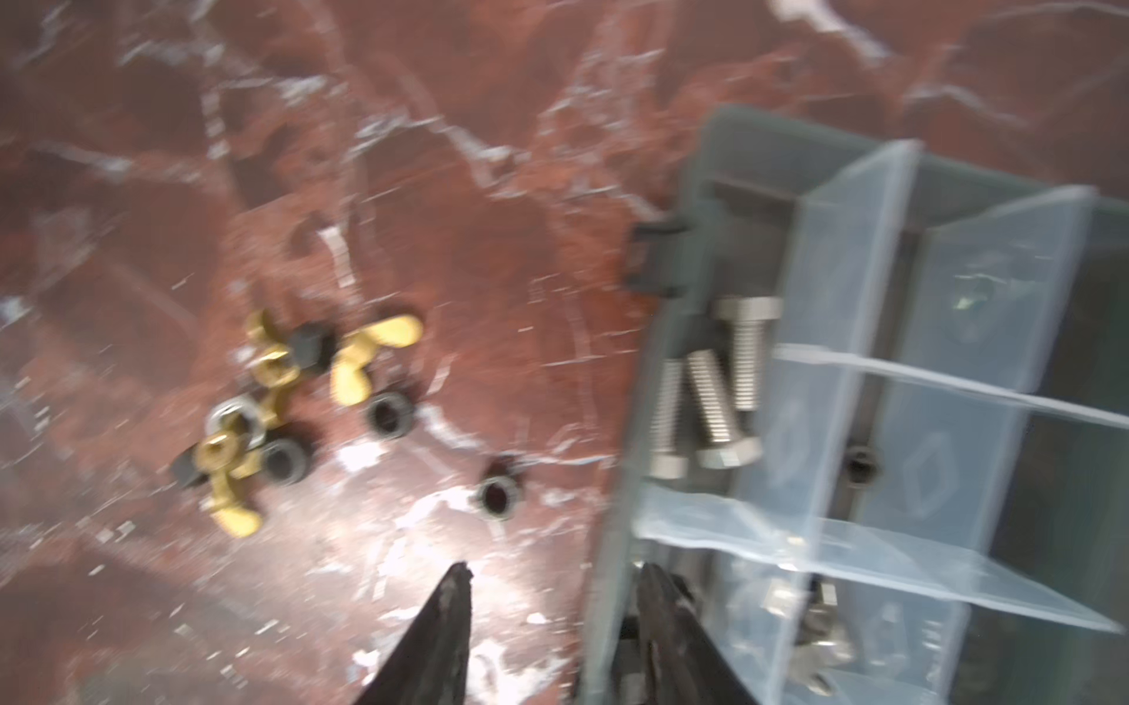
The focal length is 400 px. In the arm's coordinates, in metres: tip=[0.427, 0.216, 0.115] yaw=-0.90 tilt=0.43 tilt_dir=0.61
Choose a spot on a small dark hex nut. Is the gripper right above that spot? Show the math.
Small dark hex nut: pixel (390, 412)
Where the gripper would land: (549, 455)
Error right in the picture ~ -0.076 m
Error up in the picture ~ 0.021 m
Picture right, in the arm's axes = (cos(yaw), sin(yaw)) = (cos(-0.90), sin(-0.90)) = (0.622, -0.783)
Picture up, in the arm's axes = (-sin(yaw), cos(yaw)) = (0.783, 0.622)
Move = error right * picture right + error up * picture up = -0.076 * (0.622, -0.783) + 0.021 * (0.783, 0.622) = (-0.031, 0.073) m
Target = tip + move = (0.427, 0.216) + (-0.031, 0.073) = (0.396, 0.289) m
Distance to move = sqrt((-0.031)**2 + 0.073**2) = 0.079 m
Lined up (within 0.02 m)? 0.079 >= 0.02, so no
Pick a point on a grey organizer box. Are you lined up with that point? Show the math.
Grey organizer box: pixel (1005, 231)
Where the gripper would land: (549, 455)
Error right in the picture ~ 0.182 m
Error up in the picture ~ 0.097 m
Picture right, in the arm's axes = (cos(yaw), sin(yaw)) = (cos(-0.90), sin(-0.90)) = (0.622, -0.783)
Picture up, in the arm's axes = (-sin(yaw), cos(yaw)) = (0.783, 0.622)
Move = error right * picture right + error up * picture up = 0.182 * (0.622, -0.783) + 0.097 * (0.783, 0.622) = (0.189, -0.082) m
Target = tip + move = (0.427, 0.216) + (0.189, -0.082) = (0.616, 0.134) m
Distance to move = sqrt(0.189**2 + (-0.082)**2) = 0.206 m
Lined up (within 0.02 m)? 0.206 >= 0.02, so no
